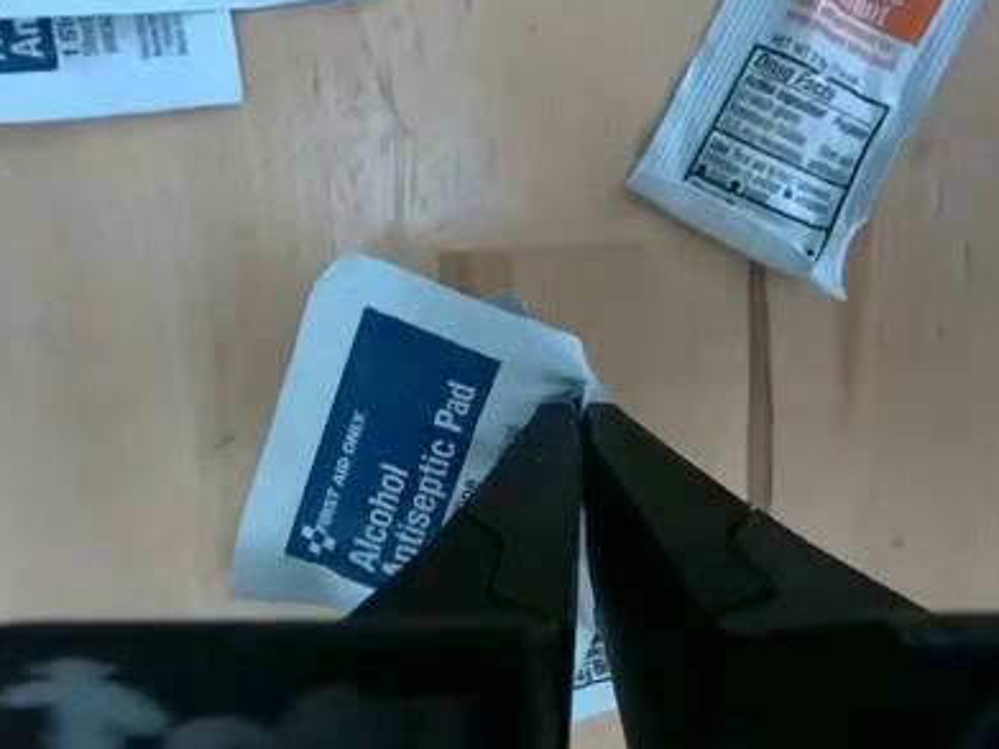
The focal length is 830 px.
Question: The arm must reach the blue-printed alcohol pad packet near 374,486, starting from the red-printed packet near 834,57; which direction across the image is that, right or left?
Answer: left

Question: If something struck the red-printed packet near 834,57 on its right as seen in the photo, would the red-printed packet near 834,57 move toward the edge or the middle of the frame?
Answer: the middle

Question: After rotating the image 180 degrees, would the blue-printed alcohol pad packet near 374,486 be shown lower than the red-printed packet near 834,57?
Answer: no

